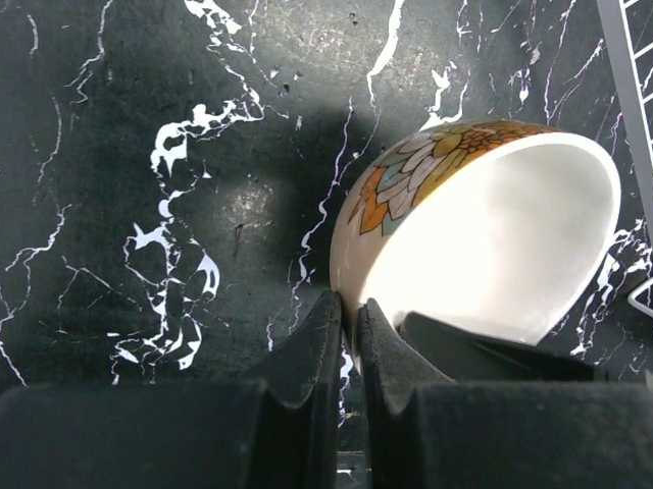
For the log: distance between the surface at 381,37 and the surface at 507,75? Approximately 8.2 cm.
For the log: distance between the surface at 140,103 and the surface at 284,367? Approximately 18.4 cm.
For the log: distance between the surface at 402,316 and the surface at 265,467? Approximately 15.3 cm.
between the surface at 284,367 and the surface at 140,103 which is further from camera The surface at 140,103.
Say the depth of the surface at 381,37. Approximately 23.2 cm.
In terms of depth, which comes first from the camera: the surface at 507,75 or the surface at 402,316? The surface at 402,316.
